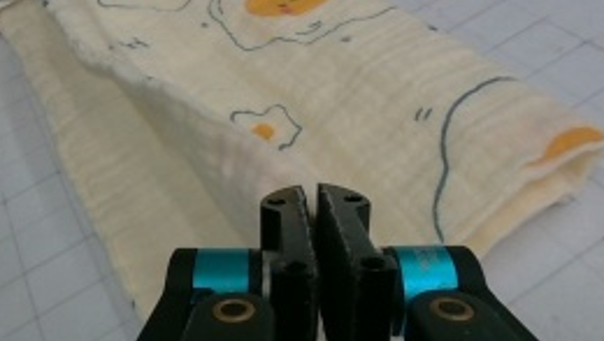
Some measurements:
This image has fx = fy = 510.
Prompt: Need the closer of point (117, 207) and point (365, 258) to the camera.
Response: point (365, 258)

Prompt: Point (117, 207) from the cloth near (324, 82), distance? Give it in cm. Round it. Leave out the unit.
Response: 9

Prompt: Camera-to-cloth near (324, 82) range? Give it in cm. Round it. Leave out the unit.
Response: 19

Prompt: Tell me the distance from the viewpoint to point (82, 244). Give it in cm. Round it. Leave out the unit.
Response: 17

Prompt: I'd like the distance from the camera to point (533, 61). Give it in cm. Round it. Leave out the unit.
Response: 19

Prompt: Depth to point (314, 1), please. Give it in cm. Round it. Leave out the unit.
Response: 22

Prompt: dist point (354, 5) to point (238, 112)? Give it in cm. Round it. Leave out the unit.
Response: 7

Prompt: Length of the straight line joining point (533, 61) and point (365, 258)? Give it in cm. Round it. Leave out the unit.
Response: 15

